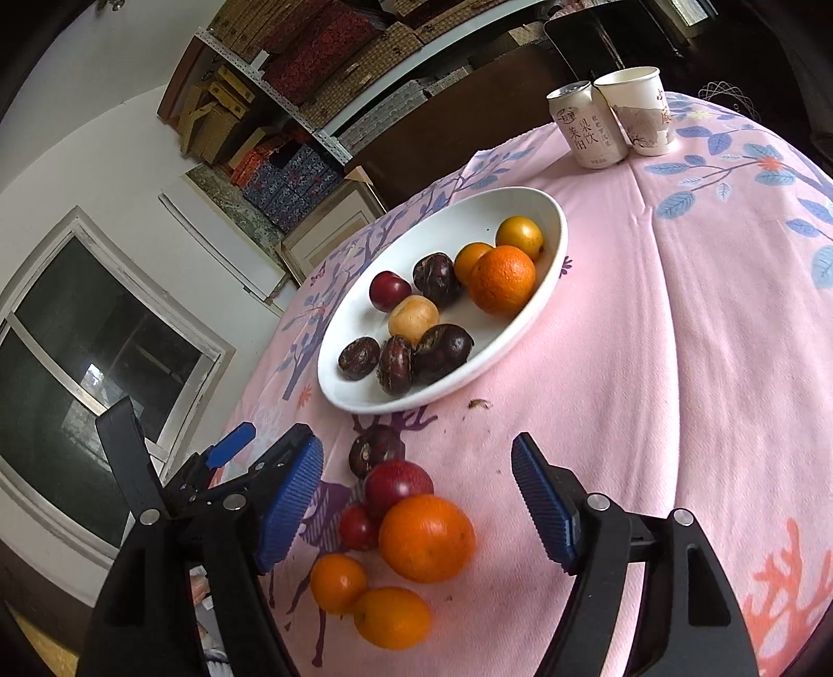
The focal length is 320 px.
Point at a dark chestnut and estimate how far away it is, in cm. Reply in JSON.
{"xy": [443, 349], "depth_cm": 19.9}
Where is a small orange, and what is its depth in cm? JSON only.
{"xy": [391, 616], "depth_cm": 11.2}
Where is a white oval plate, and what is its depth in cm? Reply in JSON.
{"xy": [472, 220], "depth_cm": 32.0}
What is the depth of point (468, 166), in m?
0.47
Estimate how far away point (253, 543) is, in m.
0.06
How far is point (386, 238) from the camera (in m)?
0.52
